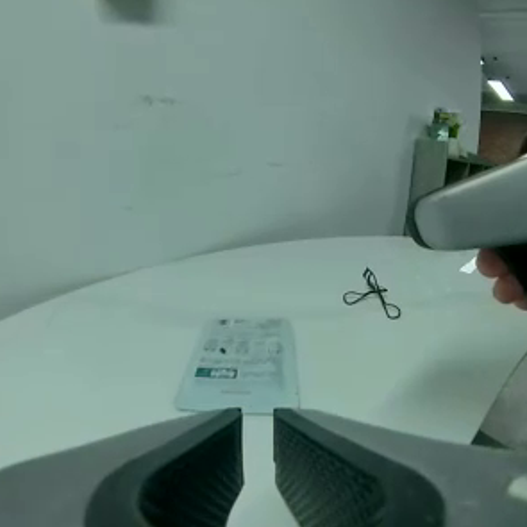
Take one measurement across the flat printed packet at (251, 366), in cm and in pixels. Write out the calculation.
Real span ≈ 11.5 cm
Endpoints: (186, 366), (295, 366)
Span in the image = 295 − 186 = 109 px
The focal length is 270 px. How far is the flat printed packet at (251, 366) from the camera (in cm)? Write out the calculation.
Depth = focal length × real span ÷ span in the image = 270 × 11.5 ÷ 109 = 28.5 cm
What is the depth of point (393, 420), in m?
0.20
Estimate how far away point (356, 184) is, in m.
0.77
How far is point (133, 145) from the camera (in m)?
0.42
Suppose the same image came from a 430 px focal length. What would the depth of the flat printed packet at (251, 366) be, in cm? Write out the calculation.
Depth = focal length × real span ÷ span in the image = 430 × 11.5 ÷ 109 = 45.4 cm
